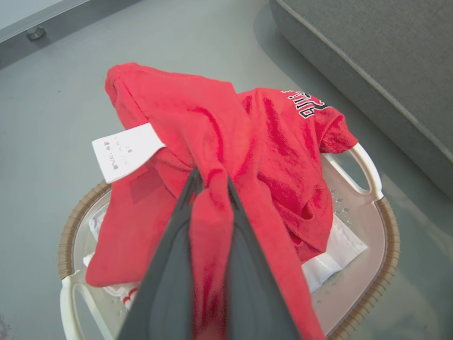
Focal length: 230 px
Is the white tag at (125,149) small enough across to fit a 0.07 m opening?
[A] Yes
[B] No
[A]

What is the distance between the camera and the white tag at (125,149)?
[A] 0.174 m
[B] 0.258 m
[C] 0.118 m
[C]

